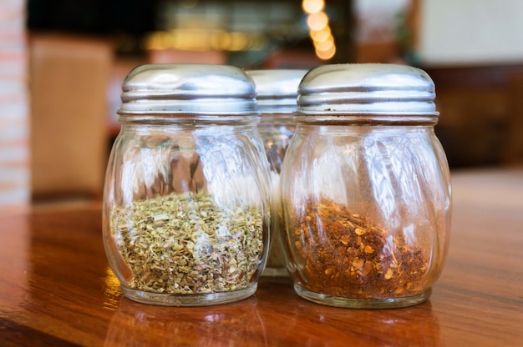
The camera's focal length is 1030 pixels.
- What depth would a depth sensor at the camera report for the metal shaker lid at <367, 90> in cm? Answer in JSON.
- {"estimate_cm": 46.4}
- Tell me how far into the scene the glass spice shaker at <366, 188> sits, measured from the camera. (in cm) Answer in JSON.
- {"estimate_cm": 47.1}
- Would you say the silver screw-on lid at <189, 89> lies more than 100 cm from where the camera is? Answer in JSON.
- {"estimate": false}
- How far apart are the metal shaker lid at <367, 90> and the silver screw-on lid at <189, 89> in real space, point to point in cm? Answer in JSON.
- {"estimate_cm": 8.1}
